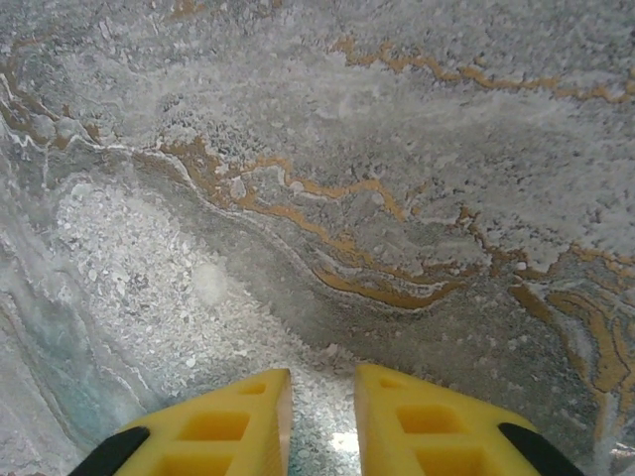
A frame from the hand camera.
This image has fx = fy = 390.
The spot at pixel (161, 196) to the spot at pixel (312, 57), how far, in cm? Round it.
6 cm.

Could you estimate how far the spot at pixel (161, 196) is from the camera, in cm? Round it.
11 cm.

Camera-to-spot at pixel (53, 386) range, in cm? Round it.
15 cm.

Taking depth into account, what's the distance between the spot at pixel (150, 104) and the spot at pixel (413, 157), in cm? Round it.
8 cm.

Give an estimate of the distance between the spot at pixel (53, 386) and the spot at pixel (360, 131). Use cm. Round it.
15 cm.

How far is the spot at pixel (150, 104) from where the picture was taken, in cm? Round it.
11 cm.

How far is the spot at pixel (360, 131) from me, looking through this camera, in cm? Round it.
9 cm.

